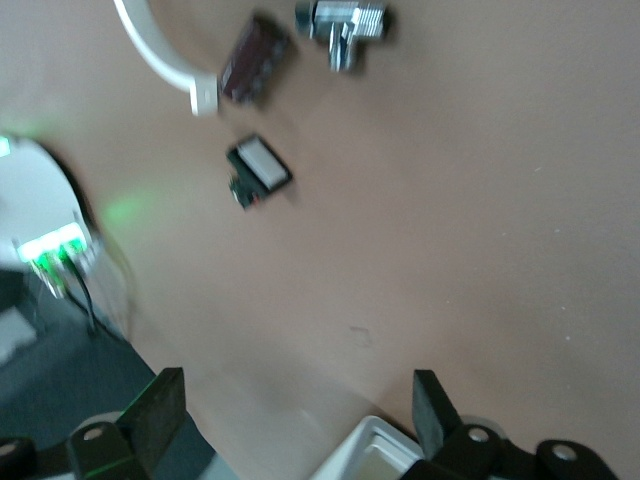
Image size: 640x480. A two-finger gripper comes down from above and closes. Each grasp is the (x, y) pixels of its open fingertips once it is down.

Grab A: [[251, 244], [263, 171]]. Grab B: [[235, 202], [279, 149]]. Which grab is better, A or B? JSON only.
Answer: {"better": "B", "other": "finger_hits_object"}

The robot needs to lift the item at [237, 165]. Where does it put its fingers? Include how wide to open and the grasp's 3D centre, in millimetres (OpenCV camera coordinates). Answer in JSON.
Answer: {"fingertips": [[230, 131], [285, 209]], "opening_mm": 81, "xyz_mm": [-56, -63, 335]}

